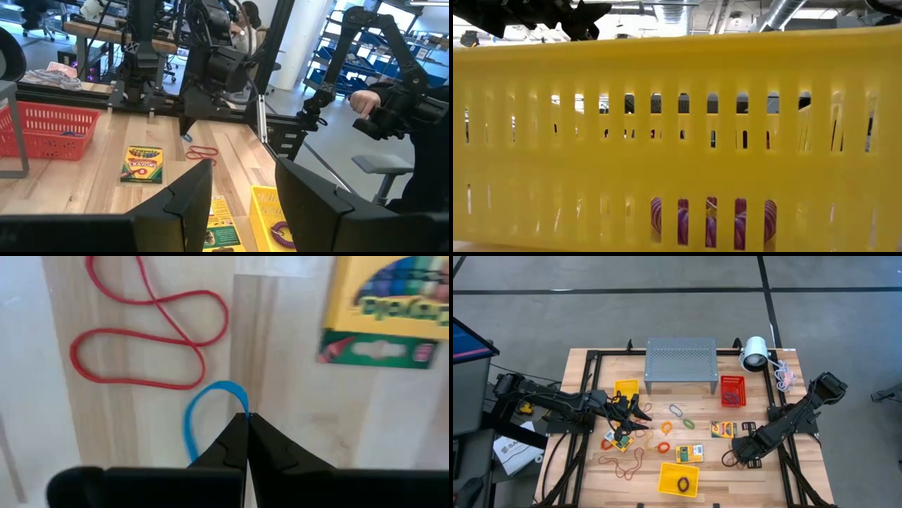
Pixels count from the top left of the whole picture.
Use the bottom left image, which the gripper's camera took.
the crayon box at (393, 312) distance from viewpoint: 111 millimeters.
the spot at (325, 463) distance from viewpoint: 61 millimeters.
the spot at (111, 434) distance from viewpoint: 135 millimeters.
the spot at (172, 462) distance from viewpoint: 144 millimeters.
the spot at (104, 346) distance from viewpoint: 119 millimeters.
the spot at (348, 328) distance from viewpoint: 113 millimeters.
